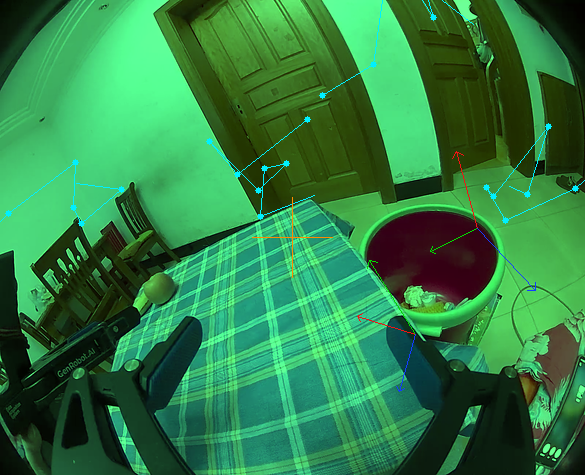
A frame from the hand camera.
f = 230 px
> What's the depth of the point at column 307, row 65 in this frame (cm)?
roughly 106.2 centimetres
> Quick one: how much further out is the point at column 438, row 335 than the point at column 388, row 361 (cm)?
roughly 4.0 centimetres
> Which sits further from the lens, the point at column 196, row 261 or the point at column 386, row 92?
the point at column 386, row 92
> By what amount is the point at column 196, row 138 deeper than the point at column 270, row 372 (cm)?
roughly 105.5 centimetres
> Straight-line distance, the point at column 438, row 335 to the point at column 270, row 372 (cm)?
roughly 21.5 centimetres
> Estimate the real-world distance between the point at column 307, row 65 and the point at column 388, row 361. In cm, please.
roughly 157.5 centimetres
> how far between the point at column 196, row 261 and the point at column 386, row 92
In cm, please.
roughly 126.3 centimetres
